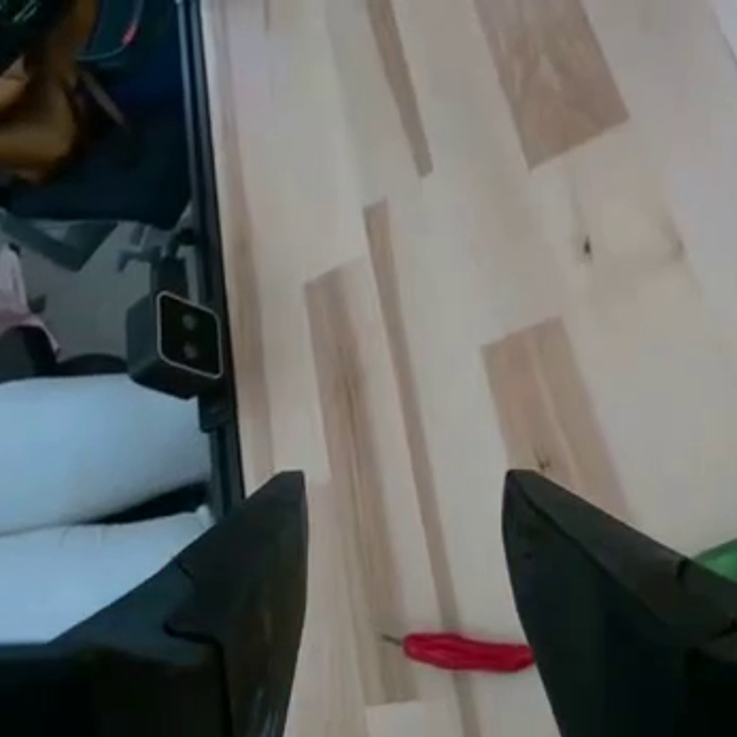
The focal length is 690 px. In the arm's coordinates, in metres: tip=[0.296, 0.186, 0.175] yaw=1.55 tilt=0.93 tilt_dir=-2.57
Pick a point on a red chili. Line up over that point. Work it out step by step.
Red chili: pixel (470, 653)
Spot straight below the gripper: (669, 588)
Offset right in the picture: about -0.073 m
Offset up in the picture: about -0.022 m
Picture right, in the arm's axes = (cos(yaw), sin(yaw)) = (cos(1.55), sin(1.55)) = (0.021, 1.000)
Picture up, in the arm's axes = (-sin(yaw), cos(yaw)) = (-1.000, 0.021)
Move = offset right * picture right + offset up * picture up = -0.073 * (0.021, 1.000) + (-0.022) * (-1.000, 0.021) = (0.020, -0.073) m
Goal = tip + move = (0.296, 0.186) + (0.020, -0.073) = (0.316, 0.113) m
Distance to move = sqrt(0.020^2 + (-0.073)^2) = 0.076 m
Lined up before moving (within 0.02 m)? 0.076 >= 0.02, so no
